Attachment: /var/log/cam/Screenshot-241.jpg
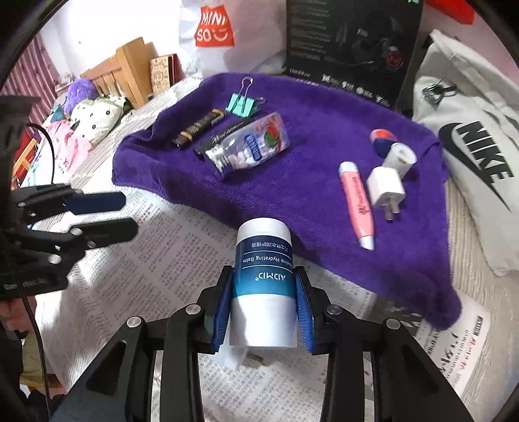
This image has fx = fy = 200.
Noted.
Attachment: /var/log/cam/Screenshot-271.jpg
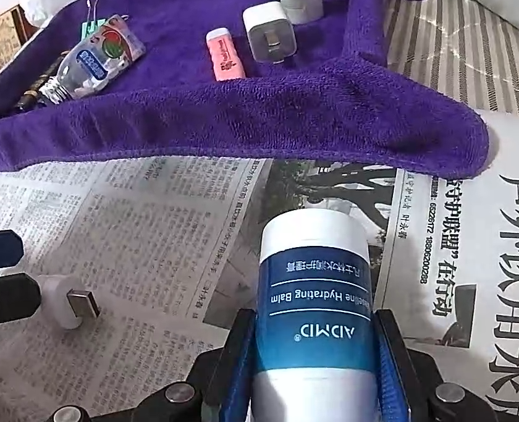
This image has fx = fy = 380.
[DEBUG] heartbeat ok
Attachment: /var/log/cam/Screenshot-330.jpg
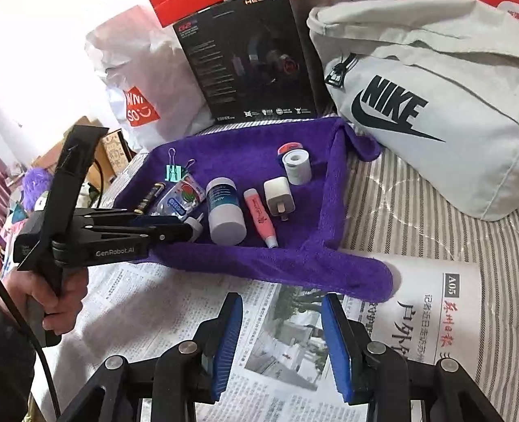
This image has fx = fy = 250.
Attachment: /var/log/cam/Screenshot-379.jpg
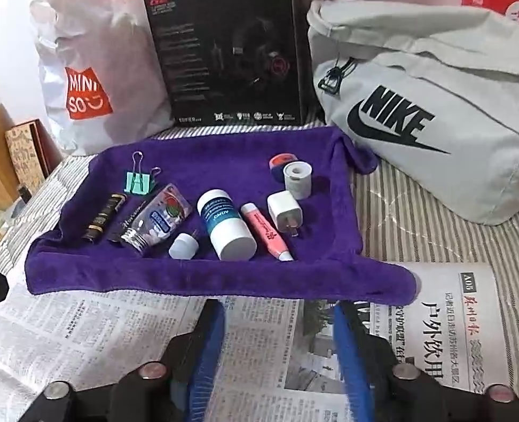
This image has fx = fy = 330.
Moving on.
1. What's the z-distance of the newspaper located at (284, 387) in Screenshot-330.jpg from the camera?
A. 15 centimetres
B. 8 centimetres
A
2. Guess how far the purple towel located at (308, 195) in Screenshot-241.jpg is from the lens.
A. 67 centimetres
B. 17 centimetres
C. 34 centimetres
B
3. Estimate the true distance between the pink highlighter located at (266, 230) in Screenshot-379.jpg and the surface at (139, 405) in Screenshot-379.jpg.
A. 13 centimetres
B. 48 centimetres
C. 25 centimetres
C
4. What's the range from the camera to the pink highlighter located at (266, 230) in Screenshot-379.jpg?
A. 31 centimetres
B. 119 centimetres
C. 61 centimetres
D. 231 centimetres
A
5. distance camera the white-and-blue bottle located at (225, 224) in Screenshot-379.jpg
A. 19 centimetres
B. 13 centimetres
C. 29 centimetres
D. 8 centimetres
C
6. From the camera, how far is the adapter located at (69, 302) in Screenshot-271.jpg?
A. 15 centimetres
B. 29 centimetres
A
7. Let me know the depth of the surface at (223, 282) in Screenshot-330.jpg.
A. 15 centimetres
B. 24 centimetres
B
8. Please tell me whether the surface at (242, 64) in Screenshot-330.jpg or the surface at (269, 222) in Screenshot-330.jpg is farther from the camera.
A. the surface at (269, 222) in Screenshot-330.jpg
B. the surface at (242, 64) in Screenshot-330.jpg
B
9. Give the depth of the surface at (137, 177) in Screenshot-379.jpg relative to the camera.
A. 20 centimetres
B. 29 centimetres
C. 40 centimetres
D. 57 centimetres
C
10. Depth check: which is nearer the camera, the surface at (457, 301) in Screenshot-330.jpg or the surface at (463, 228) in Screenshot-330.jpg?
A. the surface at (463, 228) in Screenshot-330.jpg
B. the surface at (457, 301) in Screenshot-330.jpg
B
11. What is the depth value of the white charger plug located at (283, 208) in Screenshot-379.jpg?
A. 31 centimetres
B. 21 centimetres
A
